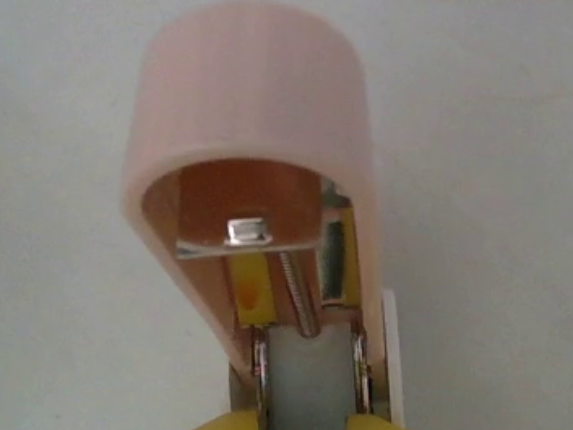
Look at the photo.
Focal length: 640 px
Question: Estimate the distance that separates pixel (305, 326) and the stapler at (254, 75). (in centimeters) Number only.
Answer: 4.6

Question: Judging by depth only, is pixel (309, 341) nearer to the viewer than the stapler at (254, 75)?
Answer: No.

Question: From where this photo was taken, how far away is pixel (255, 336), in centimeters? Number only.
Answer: 9.0

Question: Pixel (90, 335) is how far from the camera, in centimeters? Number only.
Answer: 12.4

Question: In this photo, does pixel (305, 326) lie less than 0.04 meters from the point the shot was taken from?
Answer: No.

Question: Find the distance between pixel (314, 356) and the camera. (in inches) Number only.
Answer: 3.5

